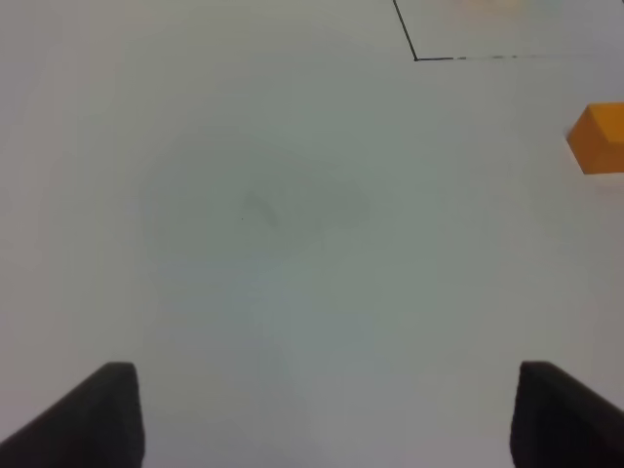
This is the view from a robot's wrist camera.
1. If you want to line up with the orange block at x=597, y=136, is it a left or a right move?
Right.
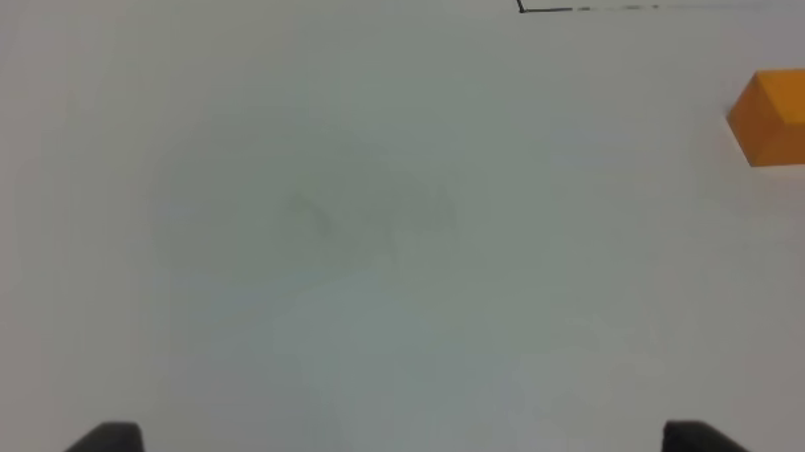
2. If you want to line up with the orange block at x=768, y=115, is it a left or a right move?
Right.
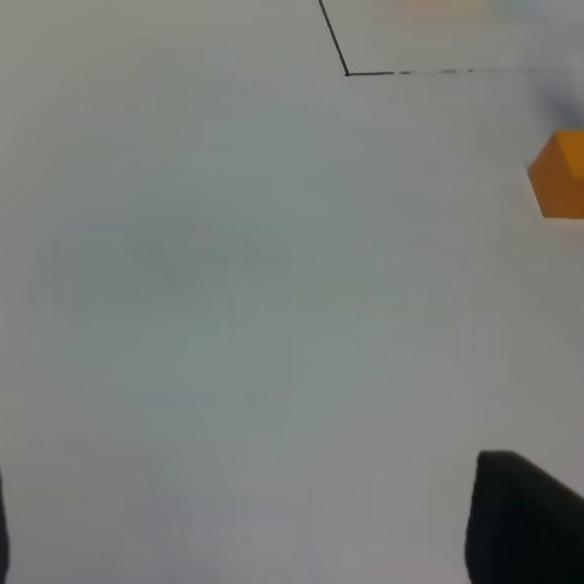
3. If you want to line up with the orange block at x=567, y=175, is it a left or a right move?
Right.
